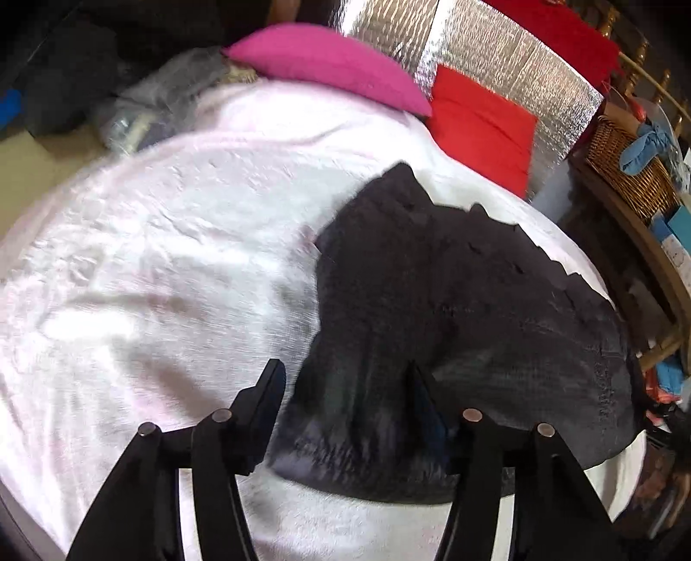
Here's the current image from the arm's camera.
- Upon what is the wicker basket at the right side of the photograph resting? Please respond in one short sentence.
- The wicker basket is resting on a wooden piece of furniture.
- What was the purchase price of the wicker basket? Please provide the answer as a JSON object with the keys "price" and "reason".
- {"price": null, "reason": "The purchase price cannot be determined from the photograph."}
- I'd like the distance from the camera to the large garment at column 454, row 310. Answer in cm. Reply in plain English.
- About 15.6 cm from the camera.
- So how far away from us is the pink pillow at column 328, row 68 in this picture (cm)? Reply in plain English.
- Its depth is about 34.2 cm.
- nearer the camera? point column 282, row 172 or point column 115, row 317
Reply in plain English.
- The closer one is point column 115, row 317.
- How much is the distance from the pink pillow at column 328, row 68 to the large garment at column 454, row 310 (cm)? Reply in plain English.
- Straight line: 46.4 cm.
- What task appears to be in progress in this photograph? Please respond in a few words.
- Handling or folding a dark garment.
